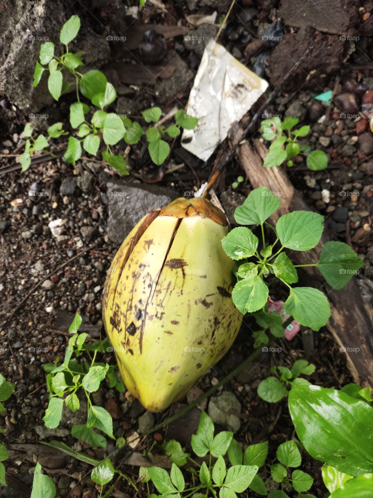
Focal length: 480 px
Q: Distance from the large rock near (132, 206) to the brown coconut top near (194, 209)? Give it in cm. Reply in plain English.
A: The distance separating the brown coconut top near (194, 209) and the large rock near (132, 206) is roughly 13.7 cm.
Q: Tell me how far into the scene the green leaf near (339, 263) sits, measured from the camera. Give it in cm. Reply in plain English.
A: Measured from the camera, the green leaf near (339, 263) is 47.7 cm away.
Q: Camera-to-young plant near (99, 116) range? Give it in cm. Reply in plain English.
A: From the lens, the young plant near (99, 116) is about 53.0 cm away.
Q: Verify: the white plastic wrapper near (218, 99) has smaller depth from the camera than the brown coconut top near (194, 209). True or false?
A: false
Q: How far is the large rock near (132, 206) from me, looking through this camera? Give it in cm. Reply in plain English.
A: The picture puts the large rock near (132, 206) at a depth of 60.1 cm.
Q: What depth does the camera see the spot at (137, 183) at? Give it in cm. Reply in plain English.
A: Seen from the camera, the spot at (137, 183) lies at a depth of 61.8 cm.
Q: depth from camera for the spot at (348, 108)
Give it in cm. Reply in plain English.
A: The spot at (348, 108) has a depth from the camera of 60.8 cm.
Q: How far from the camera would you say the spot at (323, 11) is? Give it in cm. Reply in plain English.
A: The estimated depth of the spot at (323, 11) from the camera is 59.0 cm.
